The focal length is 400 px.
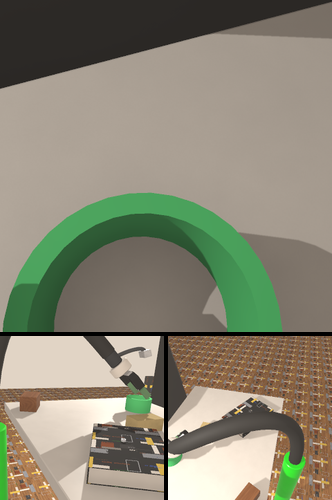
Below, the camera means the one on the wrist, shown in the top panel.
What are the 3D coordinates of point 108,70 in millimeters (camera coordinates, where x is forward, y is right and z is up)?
(218, -32, 52)

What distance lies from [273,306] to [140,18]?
29.0cm

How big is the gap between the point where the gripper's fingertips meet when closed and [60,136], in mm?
110

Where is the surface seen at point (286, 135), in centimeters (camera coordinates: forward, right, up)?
(21.3, 6.4, 1.6)

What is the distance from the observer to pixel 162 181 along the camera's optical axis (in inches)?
7.82

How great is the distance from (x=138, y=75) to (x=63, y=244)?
11.3 cm

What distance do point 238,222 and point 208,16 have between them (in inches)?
10.27

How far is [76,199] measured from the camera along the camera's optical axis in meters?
0.192

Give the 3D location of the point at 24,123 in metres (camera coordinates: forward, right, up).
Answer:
(0.203, -0.073, 0.022)

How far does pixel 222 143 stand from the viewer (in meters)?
0.208

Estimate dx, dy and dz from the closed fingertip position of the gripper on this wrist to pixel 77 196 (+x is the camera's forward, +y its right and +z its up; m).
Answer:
(0.069, -0.042, 0.026)

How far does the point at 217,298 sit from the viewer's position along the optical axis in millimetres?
182

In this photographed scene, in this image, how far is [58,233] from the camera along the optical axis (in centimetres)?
13.8

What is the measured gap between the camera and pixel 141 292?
0.180m

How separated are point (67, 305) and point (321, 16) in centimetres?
21.5

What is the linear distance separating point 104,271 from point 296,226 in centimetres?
9.4

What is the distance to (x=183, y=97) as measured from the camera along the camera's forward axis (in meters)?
0.216

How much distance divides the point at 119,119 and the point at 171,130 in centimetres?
2.8

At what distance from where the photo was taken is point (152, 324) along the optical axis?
176mm

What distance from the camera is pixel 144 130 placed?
0.207 metres
